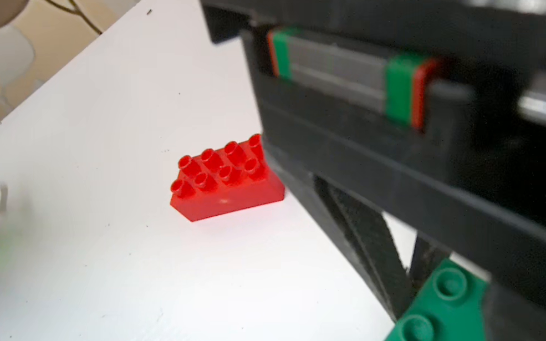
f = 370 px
The spot at pixel (164, 8) has a depth from the camera of 46 centimeters.
Of the spot at pixel (338, 330) and the spot at pixel (247, 8), the one nearer the lens is the spot at pixel (247, 8).
Seen from the camera, of the spot at pixel (121, 299) and the spot at pixel (277, 24) the further one is the spot at pixel (121, 299).
Along the camera's viewing axis, the spot at pixel (241, 330) is 17 centimeters out.
The segment joining the spot at pixel (121, 299) and the spot at pixel (277, 24) has a length of 19 centimeters.
The estimated depth of the spot at pixel (312, 322) from the camera is 15 centimeters.
The distance separating the spot at pixel (247, 8) and the spot at pixel (312, 322) is roughly 12 centimeters.
